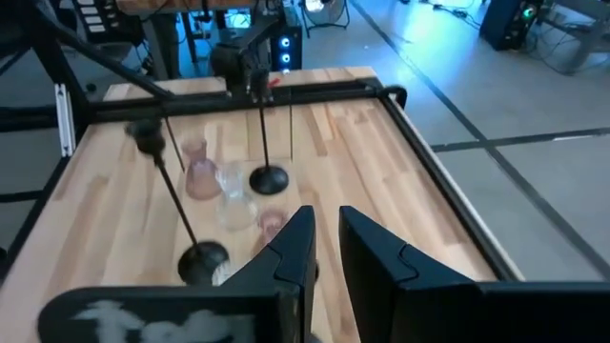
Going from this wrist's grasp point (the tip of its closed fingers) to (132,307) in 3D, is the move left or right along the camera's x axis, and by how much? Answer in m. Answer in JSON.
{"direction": "left", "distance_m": 0.030}

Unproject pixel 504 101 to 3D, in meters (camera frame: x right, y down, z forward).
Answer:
(1.653, -0.586, 2.514)

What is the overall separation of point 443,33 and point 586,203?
2528 millimetres

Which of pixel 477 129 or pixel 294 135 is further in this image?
pixel 477 129

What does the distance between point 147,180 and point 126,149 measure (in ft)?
0.421

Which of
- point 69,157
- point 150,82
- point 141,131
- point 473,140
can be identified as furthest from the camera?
point 473,140

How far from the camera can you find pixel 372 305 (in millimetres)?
77

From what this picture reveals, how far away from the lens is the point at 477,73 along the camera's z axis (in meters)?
2.852

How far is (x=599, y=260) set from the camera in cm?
148.0

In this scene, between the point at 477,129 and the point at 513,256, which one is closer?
the point at 513,256

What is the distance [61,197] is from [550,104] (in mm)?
3172

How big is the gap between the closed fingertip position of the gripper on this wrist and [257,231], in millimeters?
376

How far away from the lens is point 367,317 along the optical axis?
0.080m

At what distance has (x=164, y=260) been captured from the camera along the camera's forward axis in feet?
1.598

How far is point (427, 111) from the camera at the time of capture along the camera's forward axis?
7.868ft

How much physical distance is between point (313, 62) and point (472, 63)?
1539 mm

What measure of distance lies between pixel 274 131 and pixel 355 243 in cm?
65.6

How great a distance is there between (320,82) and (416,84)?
213.1cm

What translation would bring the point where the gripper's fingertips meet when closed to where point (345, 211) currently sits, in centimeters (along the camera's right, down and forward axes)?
(0.4, -0.6, -0.5)

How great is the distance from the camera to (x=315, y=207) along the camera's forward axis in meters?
0.565

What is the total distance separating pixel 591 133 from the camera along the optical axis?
2210 millimetres

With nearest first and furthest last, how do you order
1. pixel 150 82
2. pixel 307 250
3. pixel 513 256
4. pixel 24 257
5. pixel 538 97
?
1. pixel 307 250
2. pixel 24 257
3. pixel 150 82
4. pixel 513 256
5. pixel 538 97

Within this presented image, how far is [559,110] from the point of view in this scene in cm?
242.3

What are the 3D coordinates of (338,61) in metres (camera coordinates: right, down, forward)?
(0.366, -1.083, 3.015)

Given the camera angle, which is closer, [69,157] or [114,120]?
[69,157]

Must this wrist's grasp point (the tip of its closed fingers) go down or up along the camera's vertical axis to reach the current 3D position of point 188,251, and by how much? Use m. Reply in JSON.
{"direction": "down", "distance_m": 0.088}

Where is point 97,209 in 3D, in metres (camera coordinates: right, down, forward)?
(-0.367, 0.064, 0.560)
